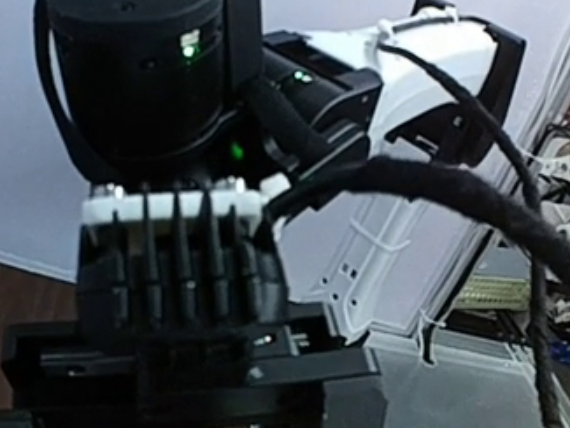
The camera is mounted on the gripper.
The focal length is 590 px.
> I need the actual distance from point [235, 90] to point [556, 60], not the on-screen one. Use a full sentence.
The distance of point [235, 90] from point [556, 60] is about 63.1 cm.
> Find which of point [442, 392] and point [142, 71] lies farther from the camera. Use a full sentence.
Ranking point [442, 392] and point [142, 71] by depth, the farther comes out as point [442, 392].
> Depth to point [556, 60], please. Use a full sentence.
The distance between the lens and point [556, 60] is 69.9 cm.
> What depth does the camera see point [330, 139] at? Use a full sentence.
The z-distance from the camera to point [330, 139] is 23.9 cm.
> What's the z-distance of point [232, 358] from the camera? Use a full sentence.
Point [232, 358] lies at roughly 16.0 cm from the camera.
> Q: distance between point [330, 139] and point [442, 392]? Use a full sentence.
The direct distance between point [330, 139] and point [442, 392] works out to 64.9 cm.
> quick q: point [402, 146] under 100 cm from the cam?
Yes
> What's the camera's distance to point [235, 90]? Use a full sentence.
Looking through the camera, point [235, 90] is about 21.5 cm away.
